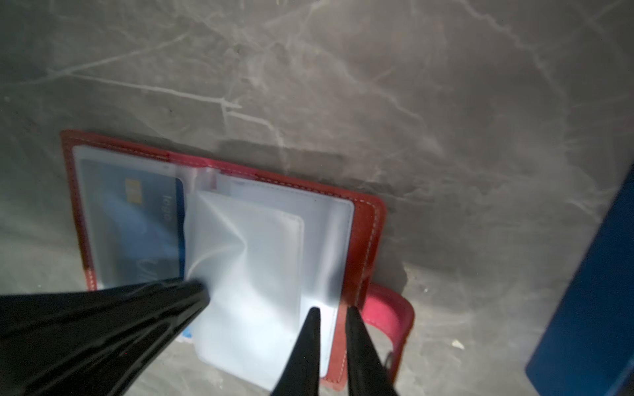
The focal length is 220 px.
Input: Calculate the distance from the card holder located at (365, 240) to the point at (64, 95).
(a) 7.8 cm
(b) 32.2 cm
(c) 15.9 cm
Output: (c)
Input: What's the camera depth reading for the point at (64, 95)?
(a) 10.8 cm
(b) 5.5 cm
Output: (a)
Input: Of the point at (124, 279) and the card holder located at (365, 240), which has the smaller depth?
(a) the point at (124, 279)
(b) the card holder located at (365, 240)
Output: (b)
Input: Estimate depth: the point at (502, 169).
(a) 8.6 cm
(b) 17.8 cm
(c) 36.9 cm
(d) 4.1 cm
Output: (a)
